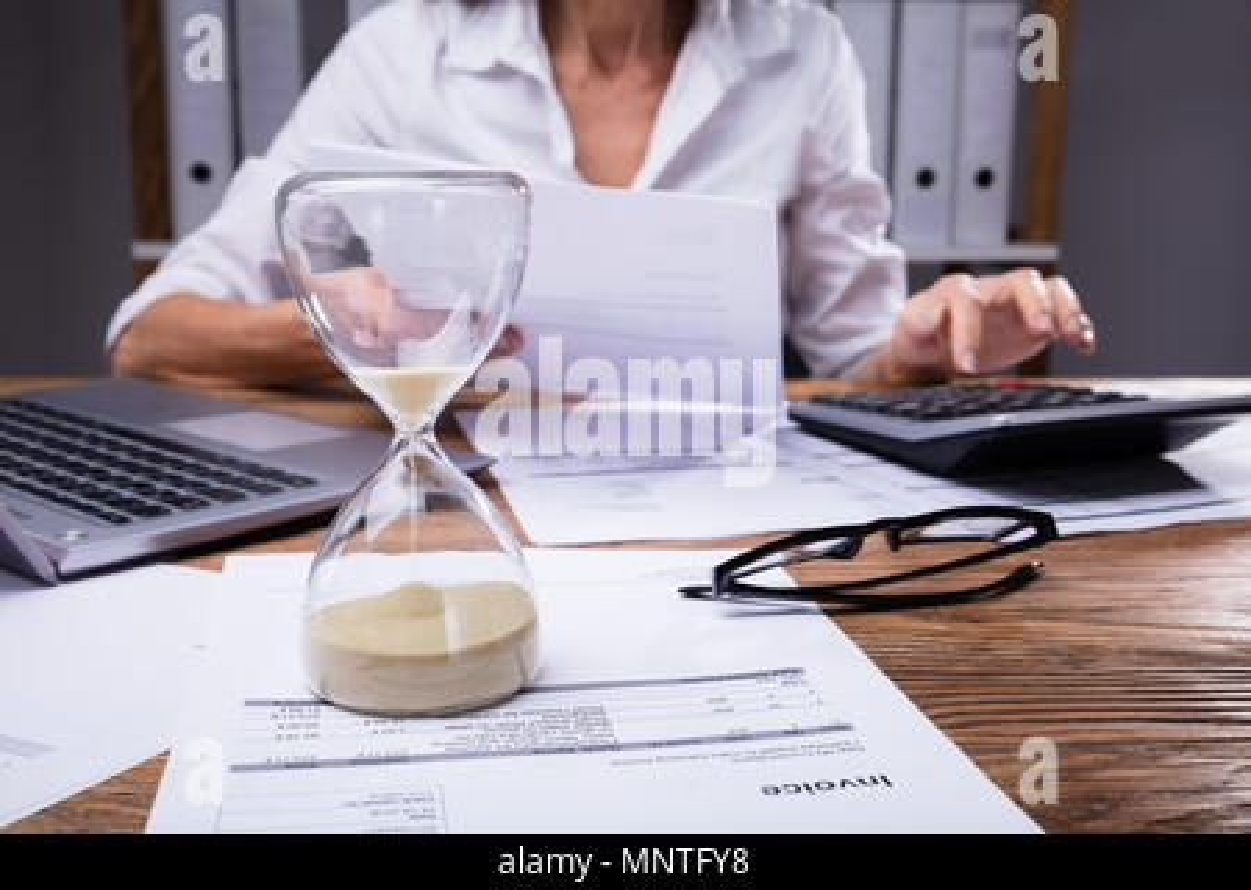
Prompt: Of the two, the hourglass at [418, 513] and the eyeglasses, which one is farther back?
Response: the eyeglasses

Prompt: The sand in hourglass at [423, 649], length end to end?
Response: 2.4 inches

Prompt: How much does the hourglass at [418, 513] measure along its longest side?
Response: 5.8 inches

